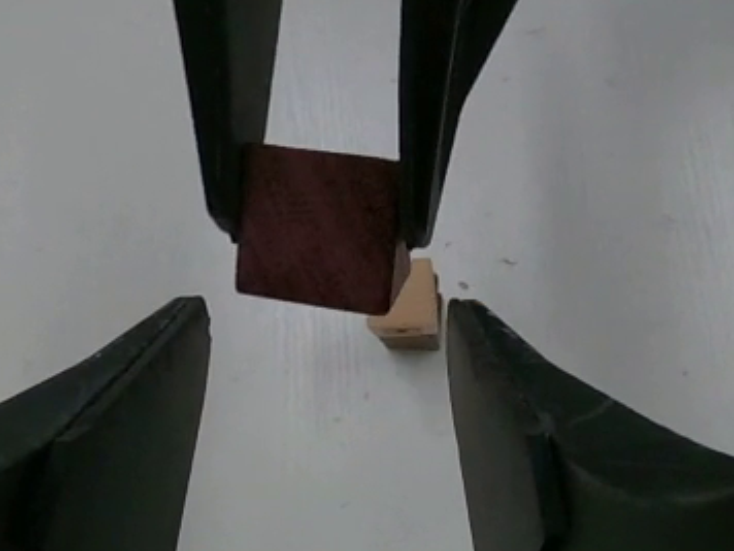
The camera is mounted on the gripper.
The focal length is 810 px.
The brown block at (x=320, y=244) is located 1.4 cm from the end effector's fingertips.
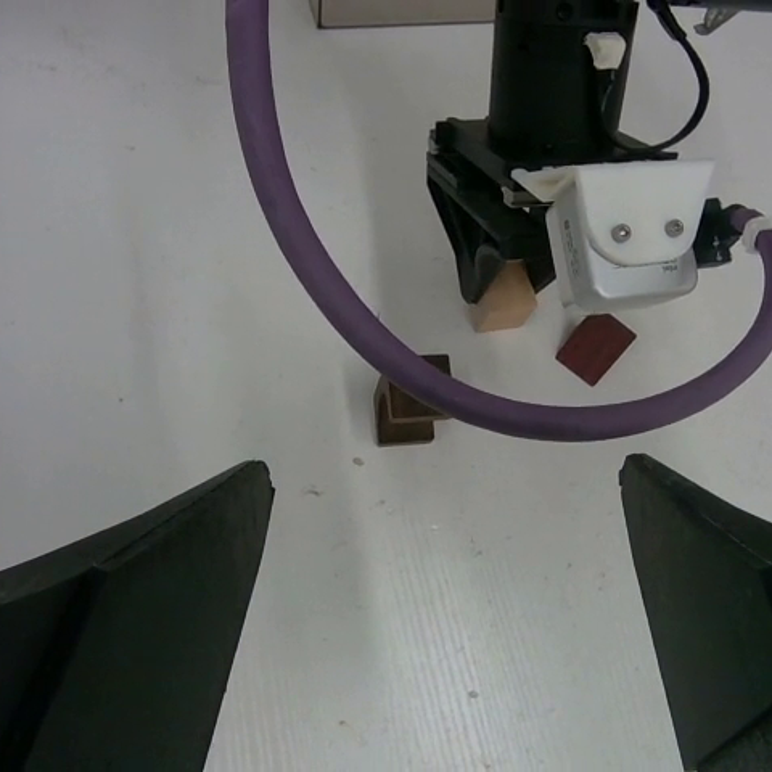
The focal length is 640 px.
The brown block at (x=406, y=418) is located 14.2 cm from the end effector's fingertips.
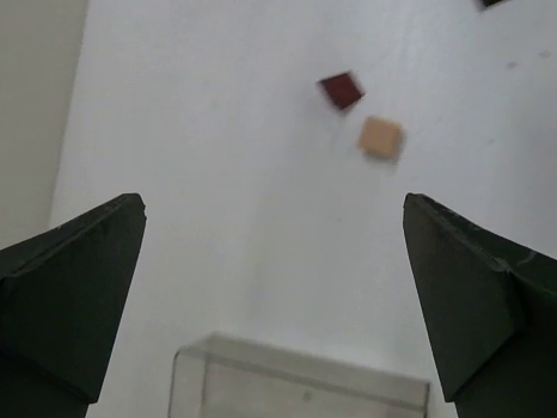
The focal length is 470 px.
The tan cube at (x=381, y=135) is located 28.3 cm from the end effector's fingertips.
